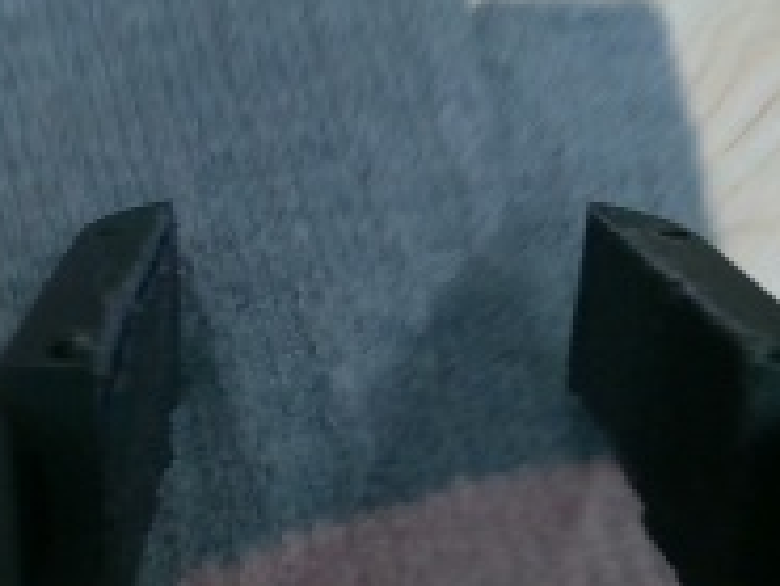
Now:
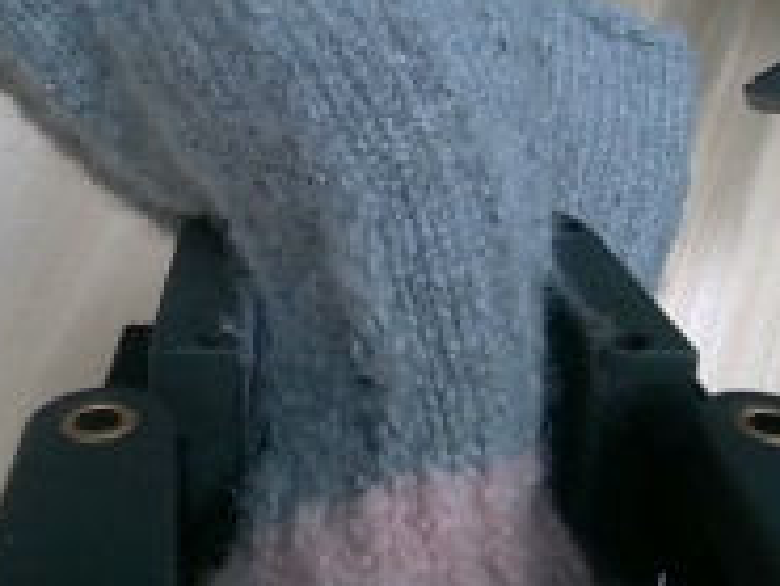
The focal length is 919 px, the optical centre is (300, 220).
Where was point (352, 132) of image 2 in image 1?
moved
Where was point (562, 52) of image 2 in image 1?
moved
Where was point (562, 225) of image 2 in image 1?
moved
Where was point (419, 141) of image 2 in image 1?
moved
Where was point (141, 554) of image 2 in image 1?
on the gripper
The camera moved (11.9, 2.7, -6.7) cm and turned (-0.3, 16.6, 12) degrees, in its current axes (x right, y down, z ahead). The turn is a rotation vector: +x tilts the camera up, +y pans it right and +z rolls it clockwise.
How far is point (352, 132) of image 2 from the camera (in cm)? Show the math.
Match in image 1: it moved, so can't triangulate
Depth ~ 8.6 cm
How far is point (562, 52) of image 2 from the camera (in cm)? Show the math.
Match in image 1: it moved, so can't triangulate
Depth ~ 14.4 cm
